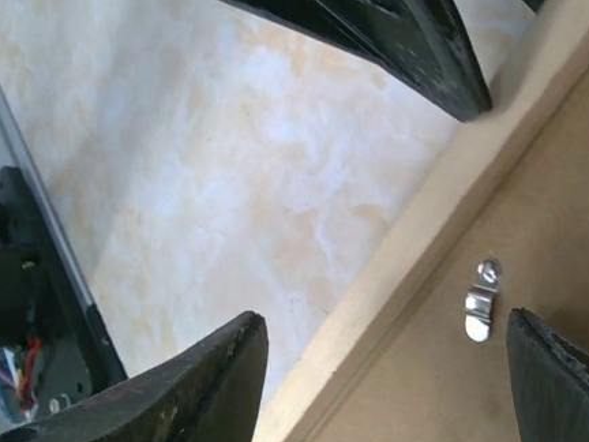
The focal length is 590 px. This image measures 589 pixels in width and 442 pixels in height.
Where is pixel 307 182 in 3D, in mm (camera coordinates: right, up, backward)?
(6, 15, -229)

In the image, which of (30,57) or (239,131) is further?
(30,57)

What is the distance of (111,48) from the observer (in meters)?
0.358

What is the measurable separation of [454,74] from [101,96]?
0.911 feet

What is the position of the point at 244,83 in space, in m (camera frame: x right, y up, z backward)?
(-0.020, 0.058, -0.261)

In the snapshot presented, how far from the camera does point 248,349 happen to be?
5.15 inches

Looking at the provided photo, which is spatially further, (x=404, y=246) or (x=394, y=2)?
(x=404, y=246)

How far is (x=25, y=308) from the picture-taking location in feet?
1.274

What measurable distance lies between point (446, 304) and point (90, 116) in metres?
0.279

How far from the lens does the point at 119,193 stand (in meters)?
0.347

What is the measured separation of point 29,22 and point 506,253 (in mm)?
413

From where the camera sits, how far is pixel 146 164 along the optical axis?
1.066ft

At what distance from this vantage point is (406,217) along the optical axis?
0.166 metres

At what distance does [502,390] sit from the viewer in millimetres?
151

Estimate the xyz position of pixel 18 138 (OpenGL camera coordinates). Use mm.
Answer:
(-194, 59, -467)

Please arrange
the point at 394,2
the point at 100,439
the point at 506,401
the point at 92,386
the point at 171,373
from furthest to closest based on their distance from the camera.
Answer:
the point at 92,386
the point at 506,401
the point at 394,2
the point at 171,373
the point at 100,439

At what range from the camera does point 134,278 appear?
33.2 cm

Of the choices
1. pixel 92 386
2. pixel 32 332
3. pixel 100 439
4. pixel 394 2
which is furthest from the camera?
pixel 32 332

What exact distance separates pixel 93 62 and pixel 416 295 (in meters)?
0.278

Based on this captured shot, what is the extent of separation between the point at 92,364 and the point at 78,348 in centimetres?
1.4

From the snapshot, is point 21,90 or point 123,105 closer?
point 123,105

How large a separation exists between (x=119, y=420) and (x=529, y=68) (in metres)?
0.117

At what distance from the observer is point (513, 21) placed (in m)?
0.164
